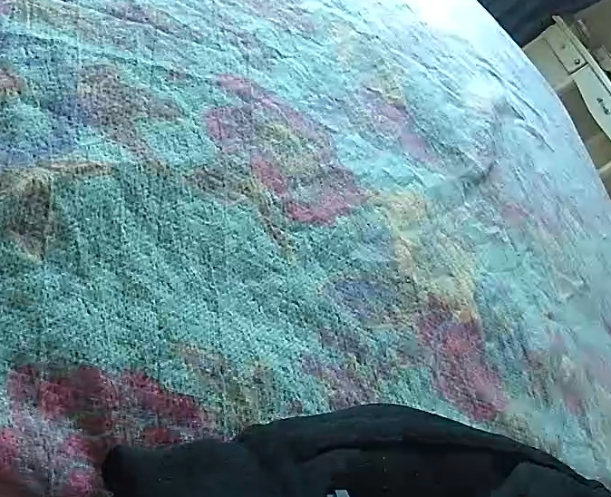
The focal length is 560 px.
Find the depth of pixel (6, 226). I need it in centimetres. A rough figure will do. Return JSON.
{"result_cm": 11}
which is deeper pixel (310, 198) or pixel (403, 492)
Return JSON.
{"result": "pixel (310, 198)"}
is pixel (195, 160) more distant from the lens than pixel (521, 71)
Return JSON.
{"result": false}
